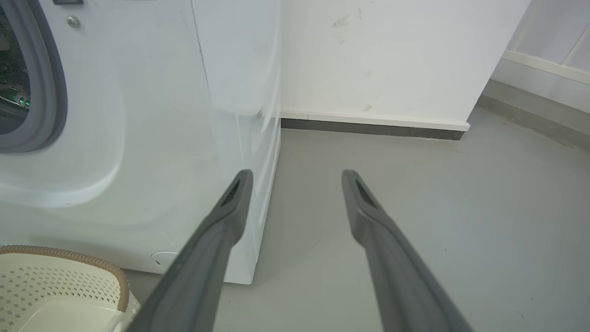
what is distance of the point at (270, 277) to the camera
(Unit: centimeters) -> 47.2 centimeters
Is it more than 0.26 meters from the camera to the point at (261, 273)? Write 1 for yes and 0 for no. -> 1
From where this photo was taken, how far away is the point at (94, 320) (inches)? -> 15.4 inches
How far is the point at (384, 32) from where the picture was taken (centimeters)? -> 66.9 centimeters
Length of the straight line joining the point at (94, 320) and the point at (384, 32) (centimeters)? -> 96.7 centimeters
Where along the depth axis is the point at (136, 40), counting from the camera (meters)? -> 0.152 meters
